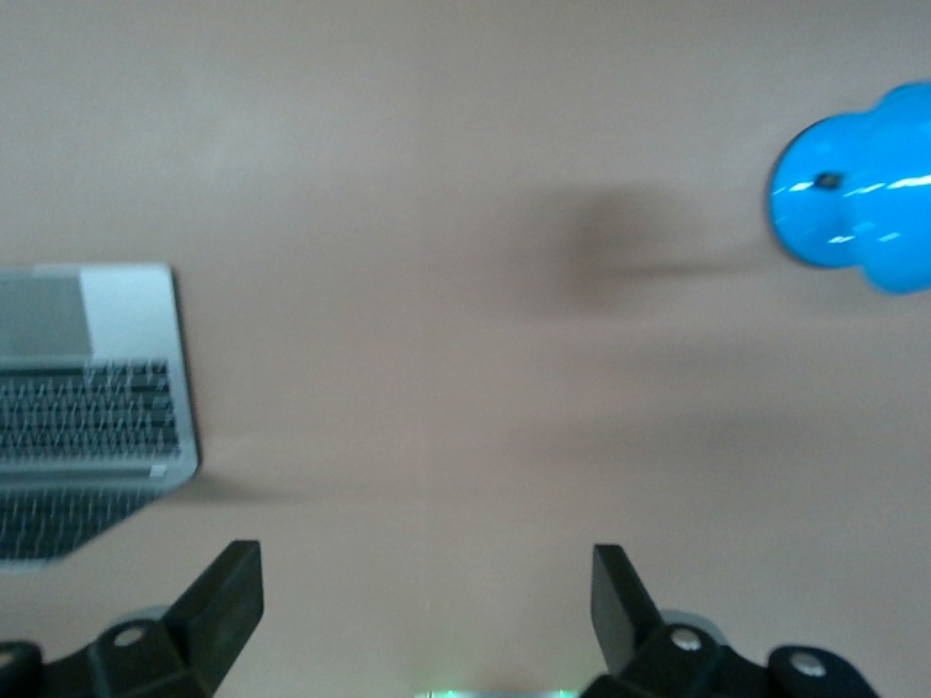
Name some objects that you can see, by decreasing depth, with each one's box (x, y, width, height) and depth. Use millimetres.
1. silver laptop: [0, 265, 198, 302]; 557 mm
2. blue glossy object: [770, 83, 161, 211]; 304 mm

